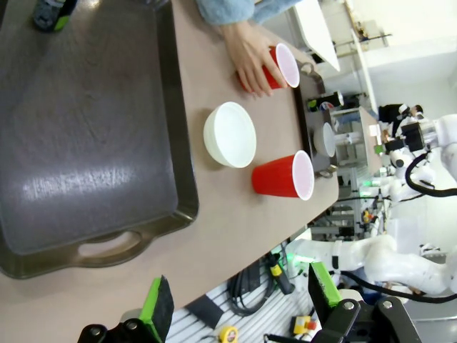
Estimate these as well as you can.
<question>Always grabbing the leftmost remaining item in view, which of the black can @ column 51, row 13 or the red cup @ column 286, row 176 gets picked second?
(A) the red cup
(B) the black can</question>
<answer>A</answer>
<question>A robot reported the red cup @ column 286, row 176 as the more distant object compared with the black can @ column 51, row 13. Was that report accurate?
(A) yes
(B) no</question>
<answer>A</answer>
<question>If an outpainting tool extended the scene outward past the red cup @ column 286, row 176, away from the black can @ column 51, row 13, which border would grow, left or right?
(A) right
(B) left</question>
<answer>A</answer>
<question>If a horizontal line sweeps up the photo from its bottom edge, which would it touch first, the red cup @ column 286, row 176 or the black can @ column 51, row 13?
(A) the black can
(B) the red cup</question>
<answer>B</answer>
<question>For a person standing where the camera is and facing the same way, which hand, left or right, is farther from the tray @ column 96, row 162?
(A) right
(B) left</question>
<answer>A</answer>
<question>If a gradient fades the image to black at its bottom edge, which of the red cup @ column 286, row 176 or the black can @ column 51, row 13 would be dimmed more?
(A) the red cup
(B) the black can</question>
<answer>A</answer>
